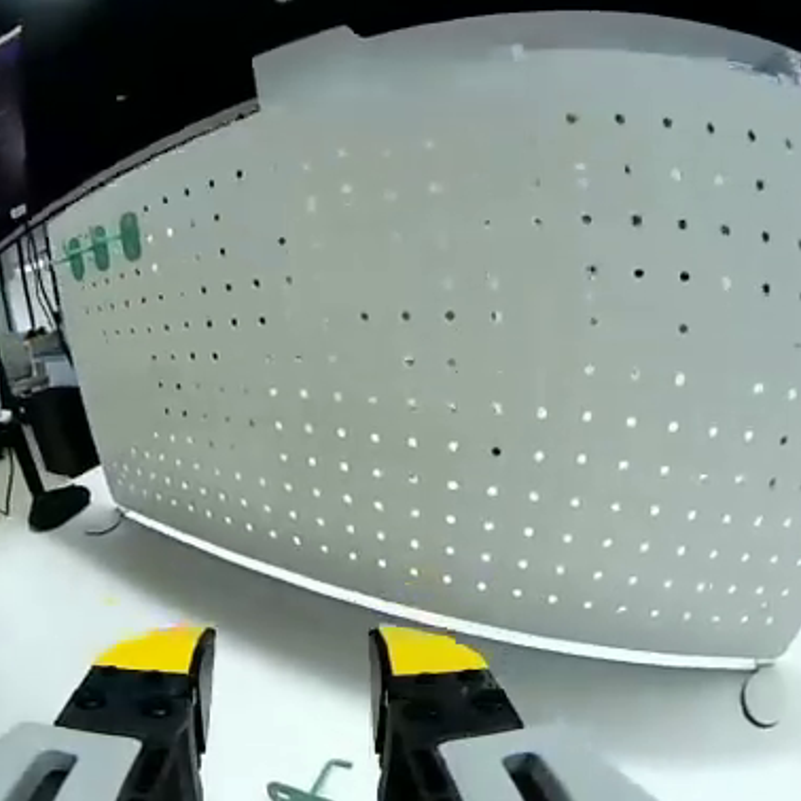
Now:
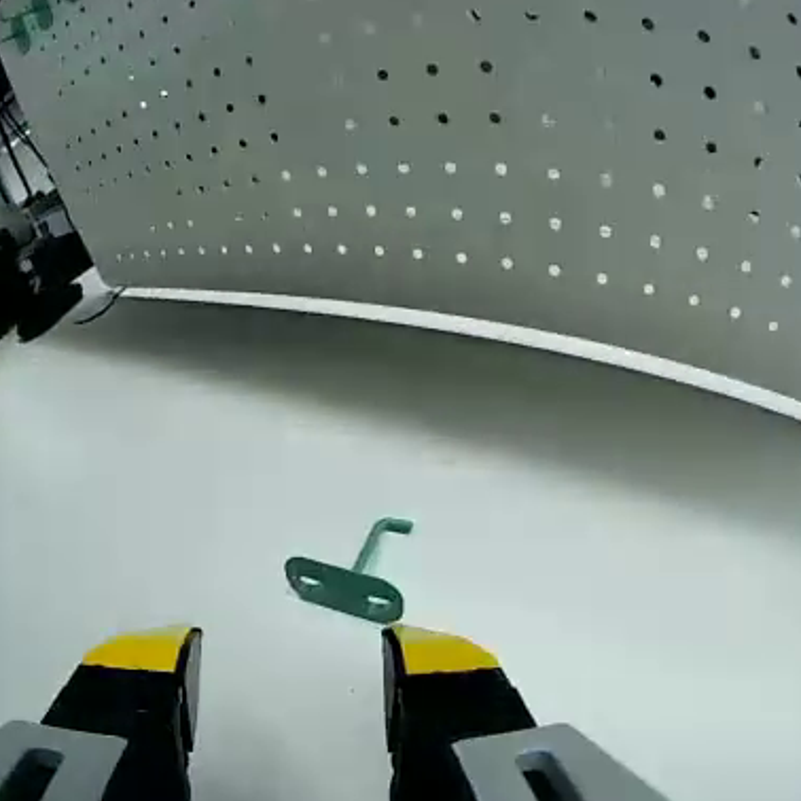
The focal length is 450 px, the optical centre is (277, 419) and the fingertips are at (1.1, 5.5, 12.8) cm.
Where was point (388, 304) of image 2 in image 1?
[348, 583]
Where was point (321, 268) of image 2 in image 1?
[300, 538]
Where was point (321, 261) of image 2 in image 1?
[301, 533]
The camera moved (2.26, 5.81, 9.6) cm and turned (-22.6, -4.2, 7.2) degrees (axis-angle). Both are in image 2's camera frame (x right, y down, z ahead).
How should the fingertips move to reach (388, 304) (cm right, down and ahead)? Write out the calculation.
In image 1: (348, 583)
Lens distortion: too large to triangulate
Depth by eye ≈ 26.7 cm
Right of the camera ≈ 6.9 cm
Down from the camera ≈ -7.1 cm
From the fingertips = (right, down, depth) − fingertips = (6.9, -7.1, 26.7) − (1.1, 5.5, 12.8) = (5.8, -12.6, 13.9) cm
Between the fingers? no
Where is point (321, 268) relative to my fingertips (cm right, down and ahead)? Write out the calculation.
In image 1: (300, 538)
Lens distortion: too large to triangulate
Depth by eye ≈ 28.0 cm
Right of the camera ≈ 2.9 cm
Down from the camera ≈ -9.8 cm
From the fingertips = (right, down, depth) − fingertips = (2.9, -9.8, 28.0) − (1.1, 5.5, 12.8) = (1.8, -15.3, 15.2) cm
Between the fingers? no
